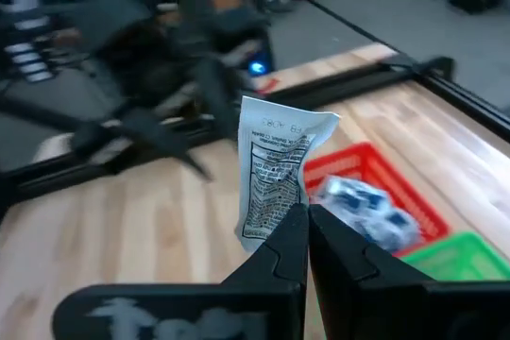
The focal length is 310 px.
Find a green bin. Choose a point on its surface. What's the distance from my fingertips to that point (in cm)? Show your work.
Where the fingertips would meet: pixel (314, 222), depth ≈ 10.9 cm
Green bin: pixel (459, 259), depth ≈ 28.5 cm
Forward = object depth - fingertip depth = 28.5 - 10.9 = 17.6 cm
Right of the fingertips ≈ 15.2 cm
Down from the fingertips ≈ 6.5 cm
Straight-line distance = √(forward² + right² + down²) = √(17.6² + 15.2² + 6.5²) = 24.1 cm
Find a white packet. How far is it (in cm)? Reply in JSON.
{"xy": [282, 131], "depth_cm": 9.5}
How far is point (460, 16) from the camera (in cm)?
287.7
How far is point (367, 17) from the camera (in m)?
3.195
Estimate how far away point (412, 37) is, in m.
2.739
